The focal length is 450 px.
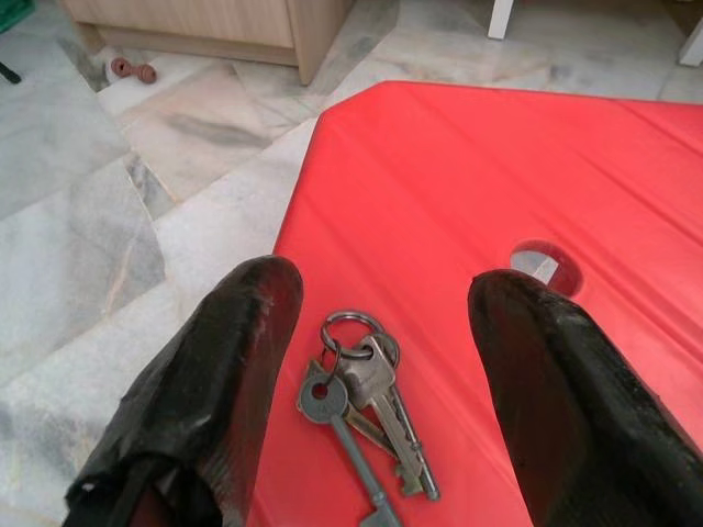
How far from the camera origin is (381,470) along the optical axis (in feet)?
0.526

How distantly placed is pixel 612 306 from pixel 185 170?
31.59 inches

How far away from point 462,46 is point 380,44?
0.615 ft

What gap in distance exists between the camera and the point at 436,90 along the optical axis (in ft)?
0.889

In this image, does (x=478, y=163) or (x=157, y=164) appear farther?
(x=157, y=164)

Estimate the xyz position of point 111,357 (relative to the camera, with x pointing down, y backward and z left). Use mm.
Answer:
(150, -664, 352)

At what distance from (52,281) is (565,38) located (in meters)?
1.157

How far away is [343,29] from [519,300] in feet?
3.659

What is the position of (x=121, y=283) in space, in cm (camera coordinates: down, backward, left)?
(4.3, -73.0, 37.0)

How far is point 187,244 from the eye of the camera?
76.2cm

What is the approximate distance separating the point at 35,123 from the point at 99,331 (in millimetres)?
539

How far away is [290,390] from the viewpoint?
0.586 ft

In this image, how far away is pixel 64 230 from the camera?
2.602 feet

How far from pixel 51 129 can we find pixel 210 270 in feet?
1.708

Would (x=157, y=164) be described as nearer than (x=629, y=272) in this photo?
No

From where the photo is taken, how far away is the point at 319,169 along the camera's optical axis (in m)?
0.243

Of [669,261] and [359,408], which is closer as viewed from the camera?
[359,408]

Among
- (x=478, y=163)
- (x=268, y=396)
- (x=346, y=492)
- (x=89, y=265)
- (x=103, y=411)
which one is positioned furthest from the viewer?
(x=89, y=265)

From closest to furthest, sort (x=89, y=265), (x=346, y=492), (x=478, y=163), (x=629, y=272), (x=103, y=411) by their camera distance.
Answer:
1. (x=346, y=492)
2. (x=629, y=272)
3. (x=478, y=163)
4. (x=103, y=411)
5. (x=89, y=265)

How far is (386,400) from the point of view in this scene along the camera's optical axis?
171 mm

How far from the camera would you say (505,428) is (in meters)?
0.085

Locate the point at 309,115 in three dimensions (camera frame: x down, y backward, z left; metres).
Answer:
(-0.292, -0.901, 0.072)

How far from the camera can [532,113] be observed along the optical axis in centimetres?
25.5
